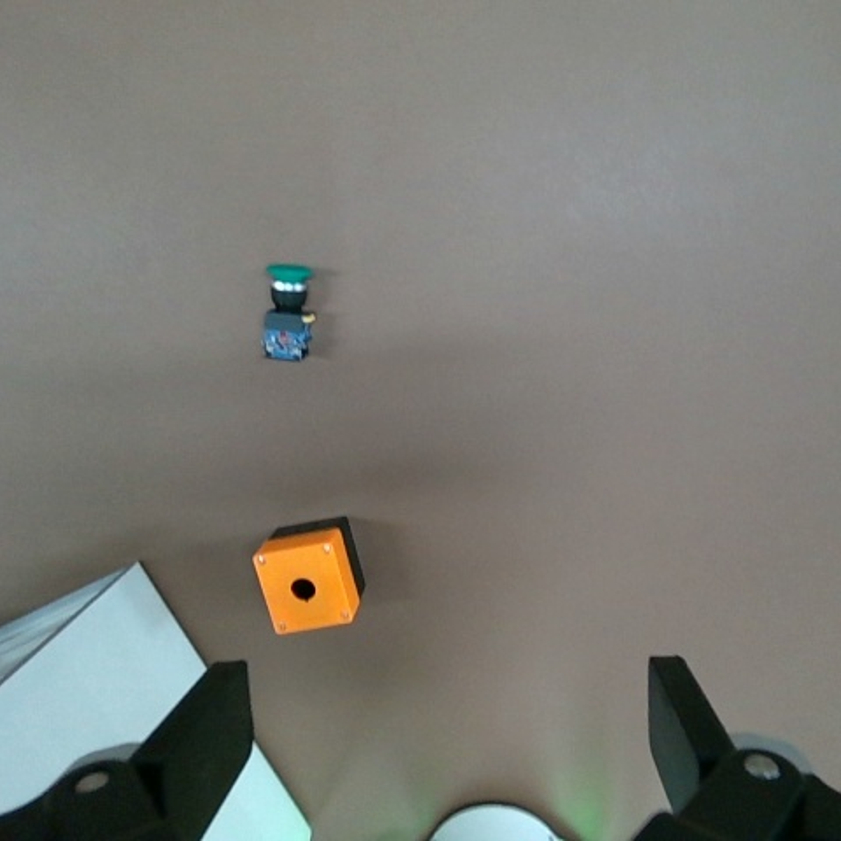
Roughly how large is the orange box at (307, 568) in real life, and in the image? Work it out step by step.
Actual size ≈ 9.3 cm
Opposite edges: (297, 526), (322, 626)
Apparent size = √((322 - 297)² + (626 - 526)²) = 103 px
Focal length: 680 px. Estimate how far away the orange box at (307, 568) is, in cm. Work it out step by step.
Distance from the camera = focal length · actual size / apparent size = 680 · 9.3 / 103 = 61.4 cm
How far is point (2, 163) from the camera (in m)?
0.564
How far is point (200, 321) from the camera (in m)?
0.596
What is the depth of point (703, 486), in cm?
62.8
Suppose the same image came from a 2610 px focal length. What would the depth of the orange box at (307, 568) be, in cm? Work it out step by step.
Distance from the camera = focal length · actual size / apparent size = 2610 · 9.3 / 103 = 235.7 cm
